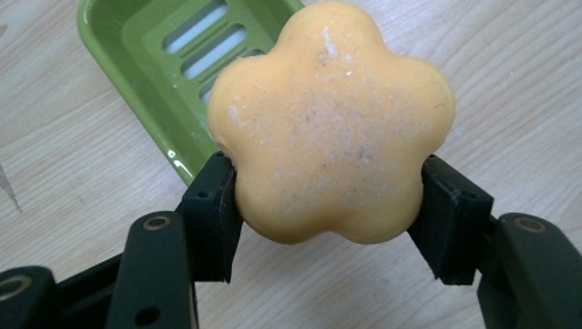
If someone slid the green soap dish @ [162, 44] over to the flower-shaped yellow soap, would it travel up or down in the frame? down
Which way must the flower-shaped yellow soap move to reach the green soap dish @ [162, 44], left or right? left
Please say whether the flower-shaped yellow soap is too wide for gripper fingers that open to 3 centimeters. yes
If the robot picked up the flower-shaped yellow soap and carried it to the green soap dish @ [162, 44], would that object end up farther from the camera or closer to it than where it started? farther
